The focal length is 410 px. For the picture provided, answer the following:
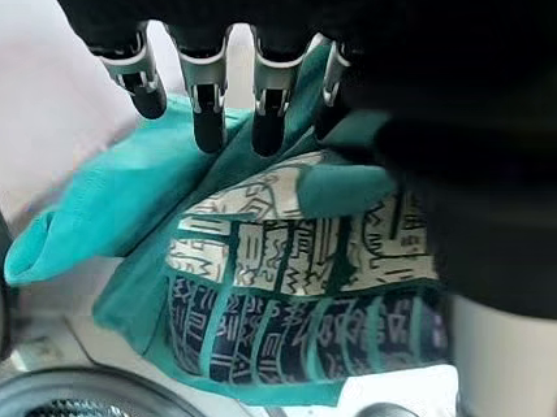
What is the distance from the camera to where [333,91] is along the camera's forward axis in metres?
0.159

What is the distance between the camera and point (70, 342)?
315mm

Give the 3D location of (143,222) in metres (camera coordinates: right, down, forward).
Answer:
(-0.081, 0.009, 0.238)

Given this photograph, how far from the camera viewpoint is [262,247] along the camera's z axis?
0.162 metres

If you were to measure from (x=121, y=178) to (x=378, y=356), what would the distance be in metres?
0.160

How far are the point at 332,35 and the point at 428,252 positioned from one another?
89 millimetres

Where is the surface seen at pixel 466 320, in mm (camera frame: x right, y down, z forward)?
(37, 22, 85)

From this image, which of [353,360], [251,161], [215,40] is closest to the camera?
[215,40]

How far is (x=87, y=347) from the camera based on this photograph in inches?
12.37

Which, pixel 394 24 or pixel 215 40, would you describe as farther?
pixel 215 40

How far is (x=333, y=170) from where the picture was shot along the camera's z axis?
15.7 centimetres

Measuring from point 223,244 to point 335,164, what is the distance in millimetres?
56

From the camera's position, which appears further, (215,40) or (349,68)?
(215,40)

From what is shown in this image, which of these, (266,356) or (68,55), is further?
(68,55)

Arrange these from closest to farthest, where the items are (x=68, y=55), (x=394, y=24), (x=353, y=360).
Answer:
(x=394, y=24)
(x=353, y=360)
(x=68, y=55)

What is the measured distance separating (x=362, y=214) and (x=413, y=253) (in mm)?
22

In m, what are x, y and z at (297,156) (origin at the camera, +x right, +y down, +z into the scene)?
(0.008, -0.023, 0.183)

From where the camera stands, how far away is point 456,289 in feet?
0.267

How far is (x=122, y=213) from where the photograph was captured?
229 millimetres

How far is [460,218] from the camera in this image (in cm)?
6.8

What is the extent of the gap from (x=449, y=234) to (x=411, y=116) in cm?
2.2

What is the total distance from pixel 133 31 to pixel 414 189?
7.1 cm

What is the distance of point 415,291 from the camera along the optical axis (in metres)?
0.136
